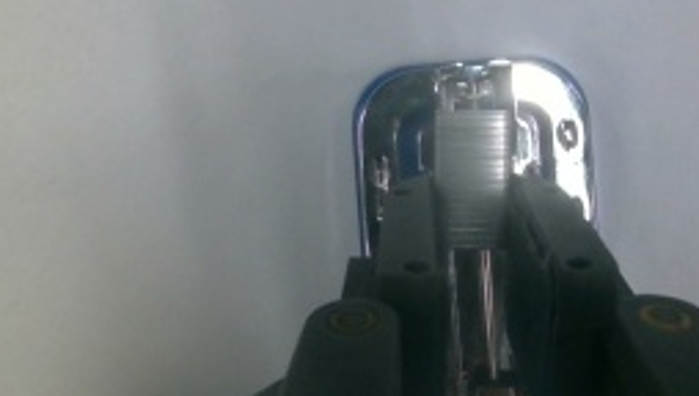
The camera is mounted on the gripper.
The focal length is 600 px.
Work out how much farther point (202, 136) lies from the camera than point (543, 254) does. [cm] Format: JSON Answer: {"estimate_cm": 8.1}
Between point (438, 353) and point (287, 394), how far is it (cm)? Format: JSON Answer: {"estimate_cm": 2.3}
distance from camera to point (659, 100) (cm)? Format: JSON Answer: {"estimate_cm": 13.8}
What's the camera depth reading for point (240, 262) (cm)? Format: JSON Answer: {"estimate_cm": 15.7}
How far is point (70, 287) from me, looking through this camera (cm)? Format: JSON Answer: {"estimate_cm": 16.5}
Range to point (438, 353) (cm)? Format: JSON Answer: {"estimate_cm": 7.5}
